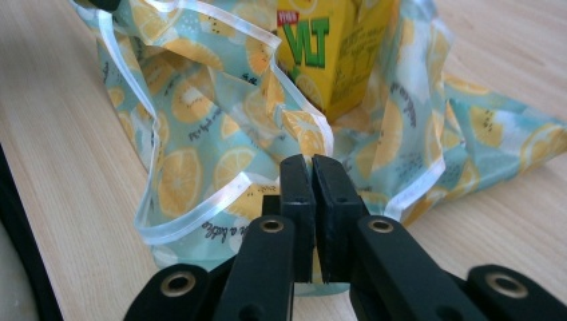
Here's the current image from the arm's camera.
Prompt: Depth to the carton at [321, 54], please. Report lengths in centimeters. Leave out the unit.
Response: 18.2

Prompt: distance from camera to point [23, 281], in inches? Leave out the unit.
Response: 6.8

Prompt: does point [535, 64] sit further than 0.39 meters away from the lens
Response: nope

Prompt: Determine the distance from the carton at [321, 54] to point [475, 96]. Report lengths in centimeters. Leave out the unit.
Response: 12.4

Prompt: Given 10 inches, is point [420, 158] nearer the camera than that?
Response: yep

